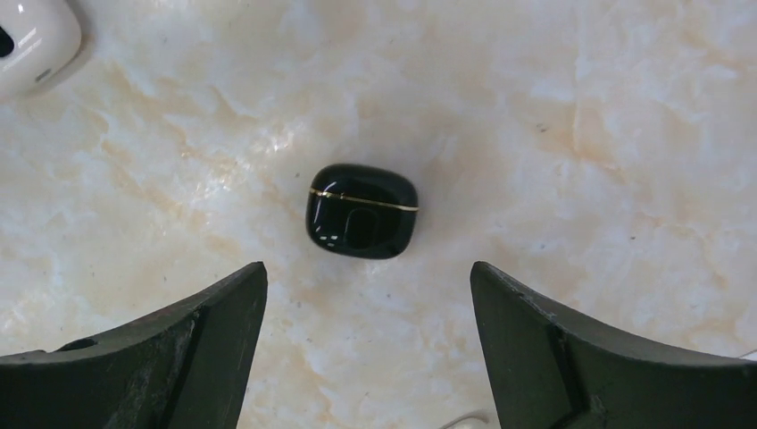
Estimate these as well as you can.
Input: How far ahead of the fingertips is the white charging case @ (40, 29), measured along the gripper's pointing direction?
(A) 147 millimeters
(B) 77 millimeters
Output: B
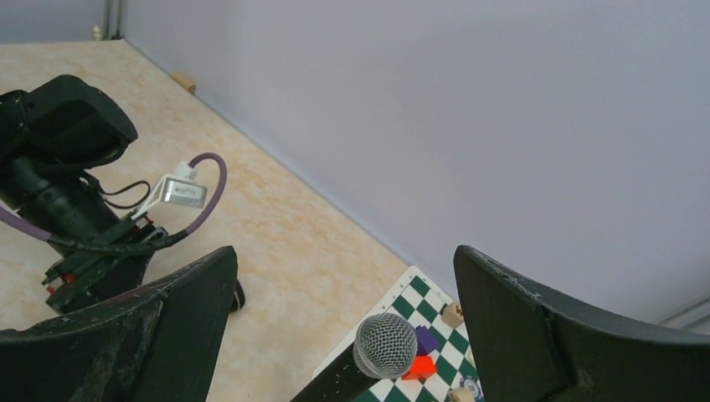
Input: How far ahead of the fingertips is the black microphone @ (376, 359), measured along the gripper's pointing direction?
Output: 7 millimeters
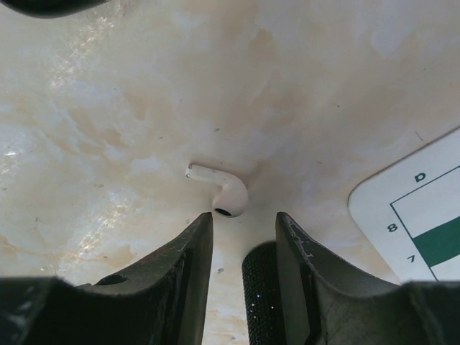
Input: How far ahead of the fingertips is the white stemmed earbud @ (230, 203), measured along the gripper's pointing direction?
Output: 7 millimeters
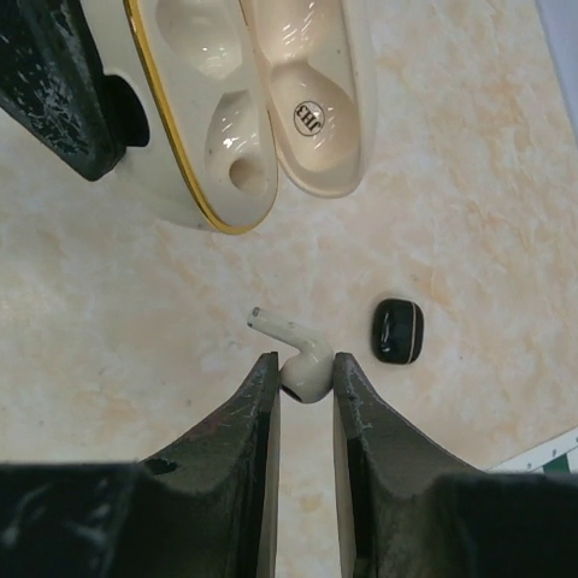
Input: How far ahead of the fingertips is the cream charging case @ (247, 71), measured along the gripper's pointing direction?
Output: 9 millimeters
